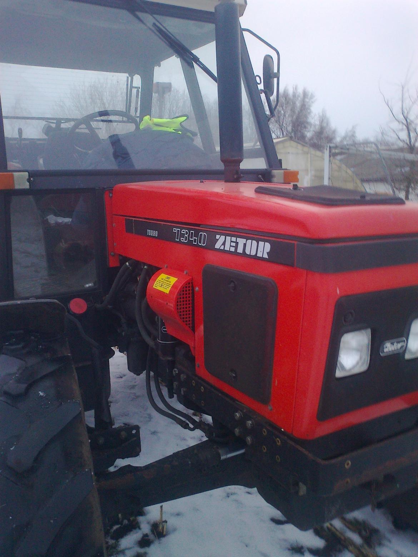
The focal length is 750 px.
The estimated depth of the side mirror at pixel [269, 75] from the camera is 389.5 centimeters.
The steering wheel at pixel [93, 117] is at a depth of 373.7 centimeters.
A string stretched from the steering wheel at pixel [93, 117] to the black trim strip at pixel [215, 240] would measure 131.8 centimeters.
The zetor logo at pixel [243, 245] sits 263.5 centimeters from the camera.
